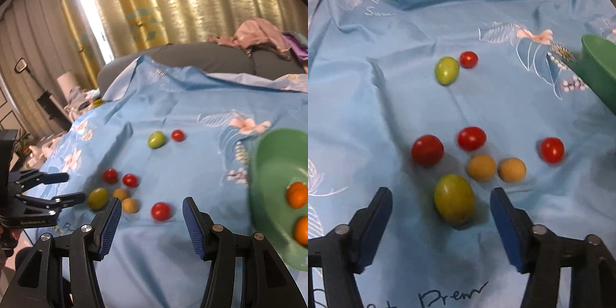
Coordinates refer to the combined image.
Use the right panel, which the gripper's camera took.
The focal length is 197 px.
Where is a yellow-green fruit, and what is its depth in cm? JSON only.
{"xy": [453, 199], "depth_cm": 14.7}
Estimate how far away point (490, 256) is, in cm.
12.3
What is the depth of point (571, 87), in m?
0.239
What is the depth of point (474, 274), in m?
0.118
